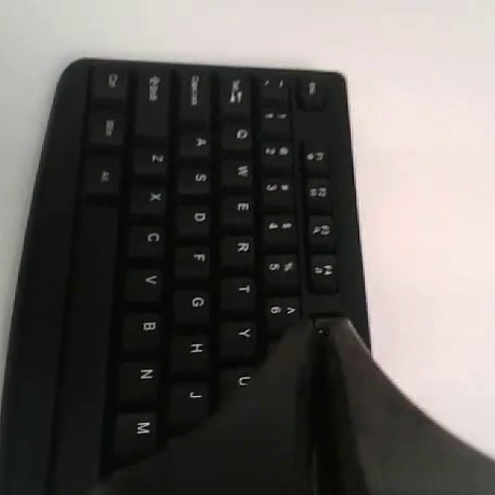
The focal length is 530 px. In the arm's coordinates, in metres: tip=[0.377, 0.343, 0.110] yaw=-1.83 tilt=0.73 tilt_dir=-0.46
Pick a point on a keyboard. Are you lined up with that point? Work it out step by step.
Keyboard: pixel (195, 223)
Where the gripper would land if it went straight down: (261, 409)
Gap right in the image ≈ -0.035 m
Gap up in the image ≈ 0.076 m
Image right, in the arm's axes = (cos(yaw), sin(yaw)) = (cos(-1.83), sin(-1.83)) = (-0.256, -0.967)
Image up, in the arm's axes = (-sin(yaw), cos(yaw)) = (0.967, -0.256)
Move = gap right × image right + gap up × image up = -0.035 × (-0.256, -0.967) + 0.076 × (0.967, -0.256) = (0.082, 0.014) m
New position = tip + move = (0.377, 0.343) + (0.082, 0.014) = (0.459, 0.357) m
Distance to move = √(0.082² + 0.014²) = 0.083 m
Lined up (within 0.02 m)? 0.083 ≥ 0.02, so no
